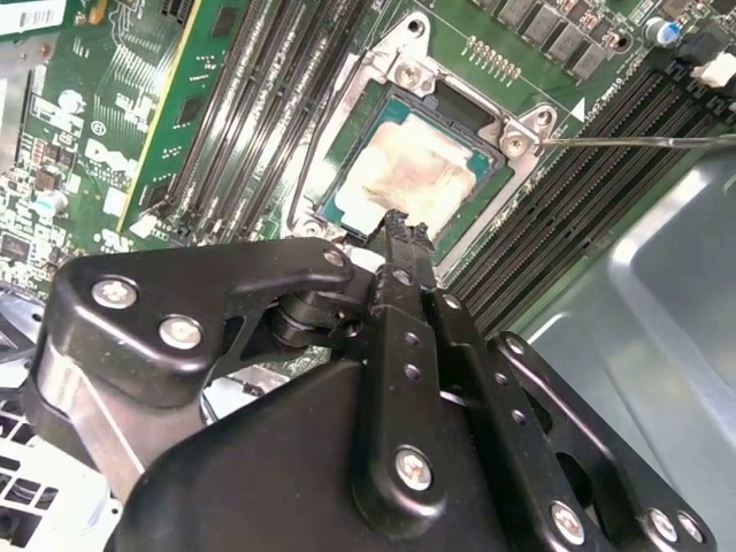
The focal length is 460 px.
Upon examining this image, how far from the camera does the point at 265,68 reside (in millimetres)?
154

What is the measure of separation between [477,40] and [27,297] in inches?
8.87

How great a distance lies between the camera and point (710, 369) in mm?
141

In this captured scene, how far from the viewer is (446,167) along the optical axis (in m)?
0.168

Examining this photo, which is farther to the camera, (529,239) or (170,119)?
(529,239)

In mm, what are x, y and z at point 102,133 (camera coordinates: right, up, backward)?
(-98, 52, -169)

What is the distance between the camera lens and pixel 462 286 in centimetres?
20.4

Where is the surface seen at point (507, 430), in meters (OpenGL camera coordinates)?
(0.025, -0.027, -0.079)

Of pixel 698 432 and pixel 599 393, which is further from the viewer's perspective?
pixel 599 393

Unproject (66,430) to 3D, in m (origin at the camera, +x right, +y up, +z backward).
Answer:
(-0.048, -0.025, -0.072)

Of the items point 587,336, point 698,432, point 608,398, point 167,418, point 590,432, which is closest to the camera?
point 167,418

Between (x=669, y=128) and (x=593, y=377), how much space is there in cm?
9.6

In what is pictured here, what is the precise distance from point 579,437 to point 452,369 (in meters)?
0.031

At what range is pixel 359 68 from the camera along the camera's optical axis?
154 millimetres

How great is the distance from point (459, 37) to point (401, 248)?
0.073m

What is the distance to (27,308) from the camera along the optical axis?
23.3cm

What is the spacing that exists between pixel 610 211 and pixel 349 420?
0.515ft

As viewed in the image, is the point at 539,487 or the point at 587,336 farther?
the point at 587,336

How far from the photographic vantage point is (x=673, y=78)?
153 mm

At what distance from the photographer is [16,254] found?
0.655 ft

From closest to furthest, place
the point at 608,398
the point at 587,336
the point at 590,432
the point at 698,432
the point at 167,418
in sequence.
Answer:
the point at 167,418 < the point at 590,432 < the point at 698,432 < the point at 608,398 < the point at 587,336

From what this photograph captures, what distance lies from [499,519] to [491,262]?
14.0 centimetres

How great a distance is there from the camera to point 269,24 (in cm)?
14.6
